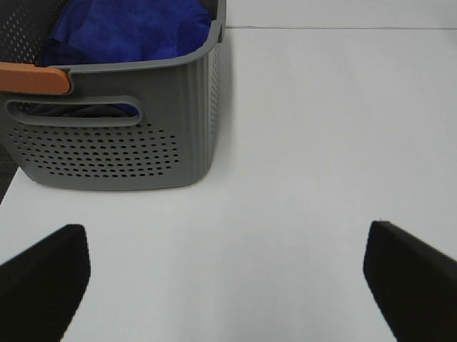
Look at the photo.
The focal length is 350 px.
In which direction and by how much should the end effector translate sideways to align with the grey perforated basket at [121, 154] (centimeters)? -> left by 10.7
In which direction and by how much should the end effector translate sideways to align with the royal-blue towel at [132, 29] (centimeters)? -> left by 12.5
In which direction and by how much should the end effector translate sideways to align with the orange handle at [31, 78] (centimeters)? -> left by 15.2
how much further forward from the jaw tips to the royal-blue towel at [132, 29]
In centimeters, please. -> 42.3
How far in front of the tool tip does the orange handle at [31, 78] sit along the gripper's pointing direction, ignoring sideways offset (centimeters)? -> 18.6
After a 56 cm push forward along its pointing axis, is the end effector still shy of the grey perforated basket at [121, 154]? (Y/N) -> N
